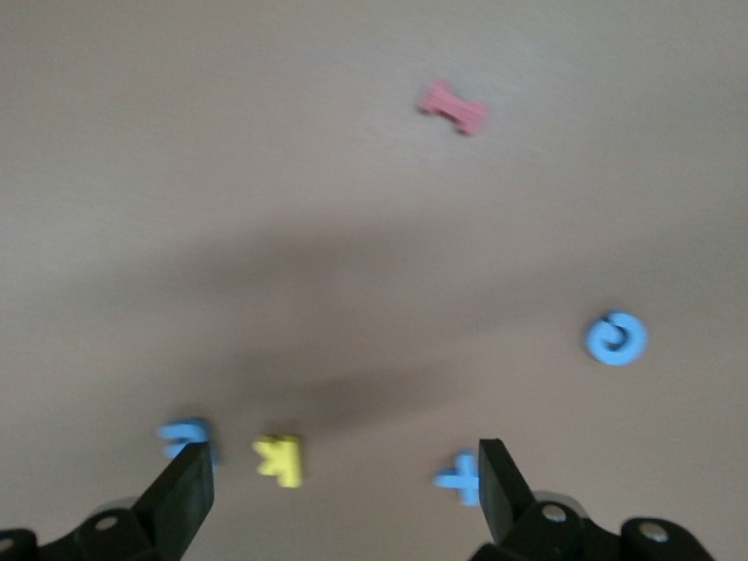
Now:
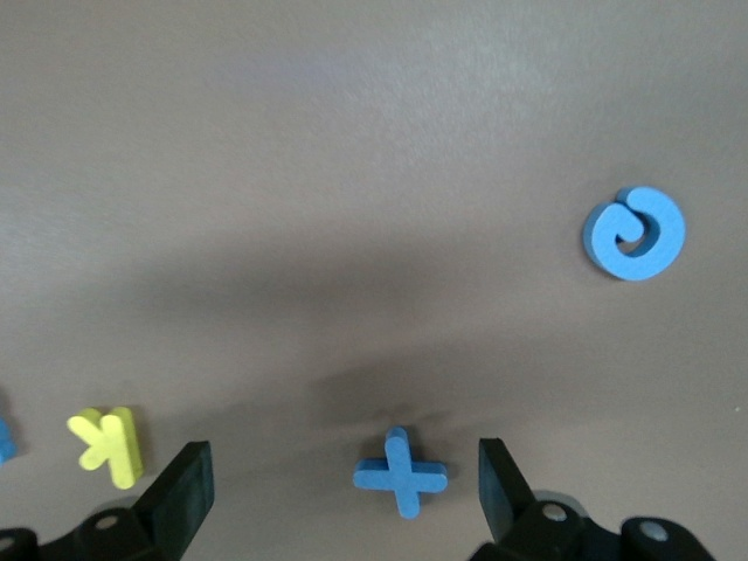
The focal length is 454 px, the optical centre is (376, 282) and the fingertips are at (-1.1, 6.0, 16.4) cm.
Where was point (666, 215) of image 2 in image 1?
[636, 331]
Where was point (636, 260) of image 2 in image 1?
[614, 353]
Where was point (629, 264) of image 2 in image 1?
[609, 355]
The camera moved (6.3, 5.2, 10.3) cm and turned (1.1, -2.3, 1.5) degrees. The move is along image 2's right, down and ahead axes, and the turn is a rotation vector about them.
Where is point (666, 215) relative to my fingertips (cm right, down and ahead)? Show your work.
In image 1: (636, 331)
Lens distortion: small
Without the rotation = (636, 331) rotated by (-1.1, 2.3, -1.5) degrees = (663, 334)
Parallax in y = 334 - 215 = 119 px
Pixels from centre = 334 - 282 = 52 px
Depth = (focal length · move down - pixels from centre · move ahead) / parallax = (454 · 5.2 - 52 · 10.3) / 119 = (2360.8 - 535.6) / 119 = 1825.2 / 119 = 15.3 cm
Right of the camera = (x - centre x) · depth / focal length = (666 - 376) · 15.3 / 454 = 9.8 cm
Down from the camera = (y - centre y) · depth / focal length = (215 - 282) · 15.3 / 454 = -2.3 cm
From the fingertips = (right, down, depth) - fingertips = (9.8, -2.3, 15.3) - (-1.1, 6.0, 16.4) = (10.9, -8.3, -1.1) cm
Between the fingers? no
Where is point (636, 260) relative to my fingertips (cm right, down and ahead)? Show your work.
In image 1: (614, 353)
Lens distortion: small
Without the rotation = (614, 353) rotated by (-1.1, 2.3, -1.5) degrees = (640, 357)
Parallax in y = 357 - 260 = 97 px
Pixels from centre = 357 - 282 = 75 px
Depth = (focal length · move down - pixels from centre · move ahead) / parallax = (454 · 5.2 - 75 · 10.3) / 97 = (2360.8 - 772.5) / 97 = 1588.3 / 97 = 16.4 cm
Right of the camera = (x - centre x) · depth / focal length = (636 - 376) · 16.4 / 454 = 9.4 cm
Down from the camera = (y - centre y) · depth / focal length = (260 - 282) · 16.4 / 454 = -0.8 cm
From the fingertips = (right, down, depth) - fingertips = (9.4, -0.8, 16.4) - (-1.1, 6.0, 16.4) = (10.5, -6.8, 0.0) cm
Between the fingers? no
